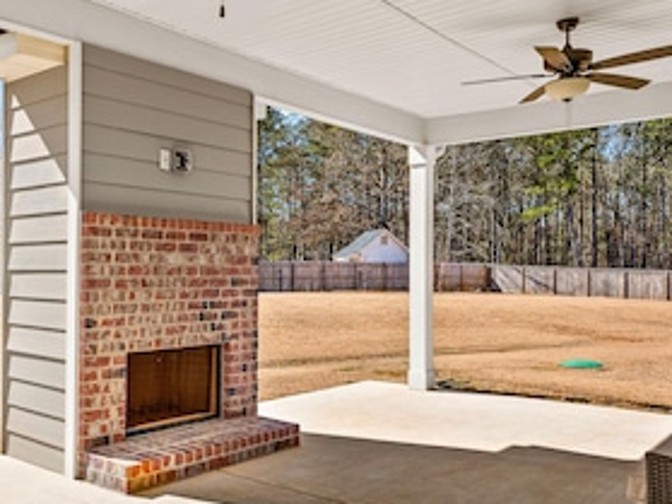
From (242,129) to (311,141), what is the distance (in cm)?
1906

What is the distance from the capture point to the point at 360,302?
15023 millimetres

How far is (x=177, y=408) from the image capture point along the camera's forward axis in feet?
16.0

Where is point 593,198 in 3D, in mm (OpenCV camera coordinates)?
(8595, -1712, 25154)

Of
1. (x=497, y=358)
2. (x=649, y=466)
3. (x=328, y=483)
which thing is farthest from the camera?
(x=497, y=358)

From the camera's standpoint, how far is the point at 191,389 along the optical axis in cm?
494

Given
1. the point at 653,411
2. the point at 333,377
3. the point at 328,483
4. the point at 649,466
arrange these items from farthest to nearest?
the point at 333,377
the point at 653,411
the point at 328,483
the point at 649,466

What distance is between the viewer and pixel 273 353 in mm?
9853

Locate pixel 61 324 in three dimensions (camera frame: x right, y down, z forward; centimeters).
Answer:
(-174, 46, 412)

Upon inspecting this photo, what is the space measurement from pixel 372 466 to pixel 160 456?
1.38 metres

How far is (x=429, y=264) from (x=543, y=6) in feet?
11.6

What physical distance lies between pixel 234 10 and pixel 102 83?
96cm

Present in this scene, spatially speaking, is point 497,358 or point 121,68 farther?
point 497,358

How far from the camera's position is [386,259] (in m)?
23.5

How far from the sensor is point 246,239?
519 centimetres

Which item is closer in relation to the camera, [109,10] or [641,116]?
[109,10]

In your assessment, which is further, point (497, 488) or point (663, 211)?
point (663, 211)

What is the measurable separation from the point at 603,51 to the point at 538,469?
3.12 metres

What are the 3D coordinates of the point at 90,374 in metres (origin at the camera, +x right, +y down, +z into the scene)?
(-1.53, 0.76, 4.06)

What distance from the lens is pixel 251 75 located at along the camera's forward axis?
18.0ft

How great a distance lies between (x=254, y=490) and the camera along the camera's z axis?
12.6 feet

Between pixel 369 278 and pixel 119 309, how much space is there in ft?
47.3

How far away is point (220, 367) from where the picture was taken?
5.00 meters
